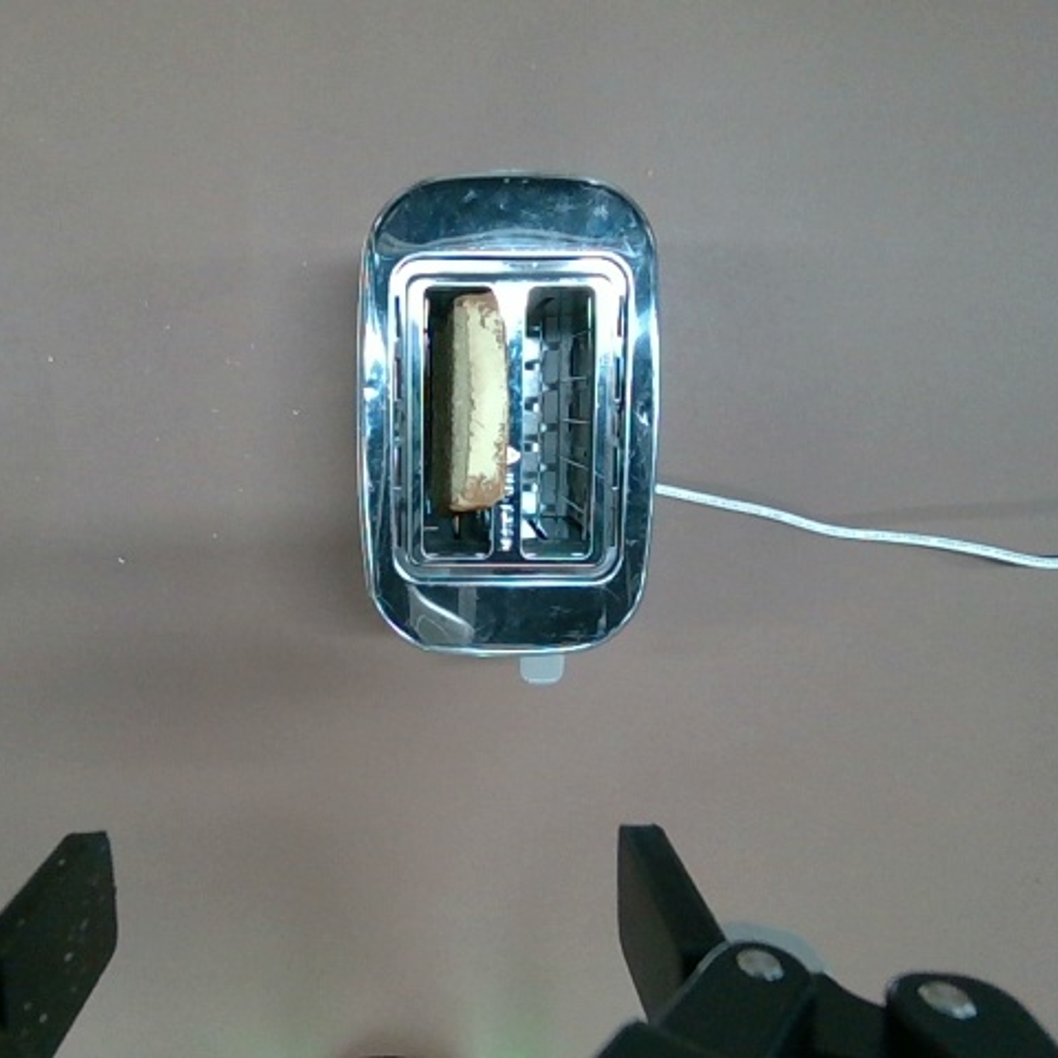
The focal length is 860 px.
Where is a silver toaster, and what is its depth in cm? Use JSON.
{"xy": [510, 285], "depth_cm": 43.2}
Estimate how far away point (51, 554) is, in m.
0.64
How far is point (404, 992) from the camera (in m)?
0.69
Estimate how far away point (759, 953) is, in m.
0.10
